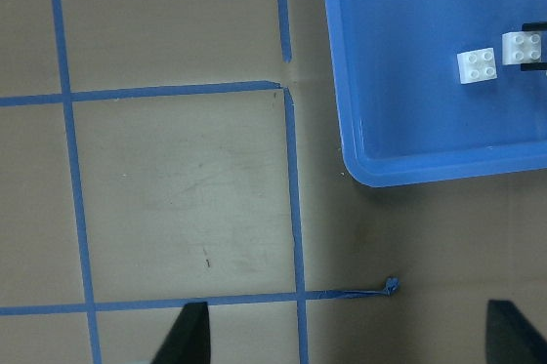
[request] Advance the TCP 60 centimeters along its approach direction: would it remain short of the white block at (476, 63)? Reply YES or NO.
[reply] NO
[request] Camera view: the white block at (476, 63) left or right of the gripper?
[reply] right
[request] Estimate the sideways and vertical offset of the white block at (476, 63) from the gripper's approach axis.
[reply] right: 15.3 centimeters, up: 10.6 centimeters
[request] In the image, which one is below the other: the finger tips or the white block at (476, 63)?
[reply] the finger tips
